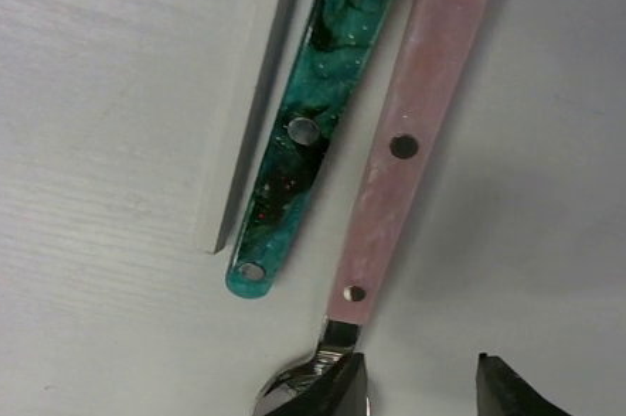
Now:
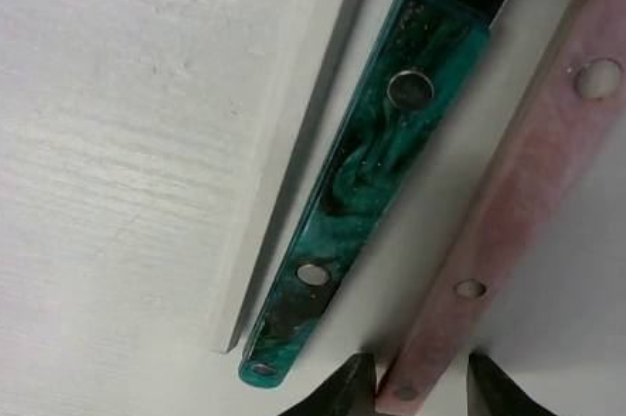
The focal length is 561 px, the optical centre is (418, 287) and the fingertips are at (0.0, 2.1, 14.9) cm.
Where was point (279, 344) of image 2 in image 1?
[268, 233]
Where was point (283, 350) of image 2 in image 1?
[272, 241]
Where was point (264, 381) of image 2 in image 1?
[252, 288]
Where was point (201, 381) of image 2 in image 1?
[187, 298]
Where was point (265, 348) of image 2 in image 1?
[254, 240]
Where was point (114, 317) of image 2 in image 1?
[98, 222]
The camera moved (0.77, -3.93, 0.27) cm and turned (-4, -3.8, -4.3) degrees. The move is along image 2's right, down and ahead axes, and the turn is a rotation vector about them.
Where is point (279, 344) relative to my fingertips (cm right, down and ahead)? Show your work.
Match in image 1: (268, 233)
Lens distortion: small
Corrected for the turn = (268, 233) rotated by (4, 3.8, 4.3) degrees = (312, 185)
Parallax in y = 185 − 344 = -159 px
Pixels from centre = 185 − 287 = -102 px
Depth = (focal length × move down − pixels from centre × move ahead) ÷ parallax = (561 × (-3.93) − (-102) × 0.27) ÷ (-159) = (-2204.73 − (-27.54)) ÷ (-159) = -2177.19 ÷ (-159) = 13.7 cm
Right of the camera = (x − centre x) × depth ÷ focal length = (279 − 418) × 13.7 ÷ 561 = -3.4 cm
Down from the camera = (y − centre y) × depth ÷ focal length = (344 − 287) × 13.7 ÷ 561 = 1.4 cm
From the fingertips = (right, down, depth) − fingertips = (-3.4, 1.4, 13.7) − (0.0, 2.1, 14.9) = (-3.4, -0.7, -1.2) cm
Between the fingers? maybe
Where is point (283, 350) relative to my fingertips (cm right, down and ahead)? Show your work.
Match in image 1: (272, 241)
Lens distortion: small
Corrected for the turn = (272, 241) rotated by (4, 3.8, 4.3) degrees = (315, 193)
Parallax in y = 193 − 350 = -157 px
Pixels from centre = 193 − 287 = -94 px
Depth = (focal length × move down − pixels from centre × move ahead) ÷ parallax = (561 × (-3.93) − (-94) × 0.27) ÷ (-157) = (-2204.73 − (-25.38)) ÷ (-157) = -2179.35 ÷ (-157) = 13.9 cm
Right of the camera = (x − centre x) × depth ÷ focal length = (283 − 418) × 13.9 ÷ 561 = -3.3 cm
Down from the camera = (y − centre y) × depth ÷ focal length = (350 − 287) × 13.9 ÷ 561 = 1.6 cm
From the fingertips = (right, down, depth) − fingertips = (-3.3, 1.6, 13.9) − (0.0, 2.1, 14.9) = (-3.3, -0.5, -1.0) cm
Between the fingers? maybe
